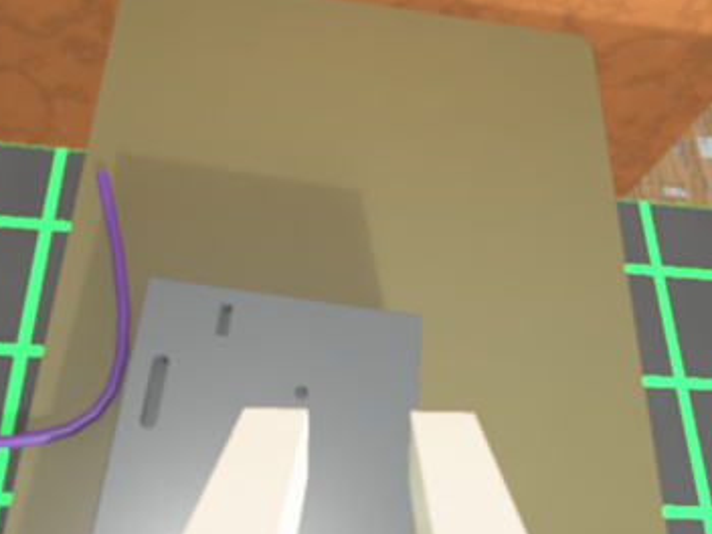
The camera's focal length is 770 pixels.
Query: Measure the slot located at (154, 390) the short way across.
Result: ~5 mm
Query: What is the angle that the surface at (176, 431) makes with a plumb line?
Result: ~90°
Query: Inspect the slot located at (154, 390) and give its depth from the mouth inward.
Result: ~8 mm
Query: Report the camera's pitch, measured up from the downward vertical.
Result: ~28°
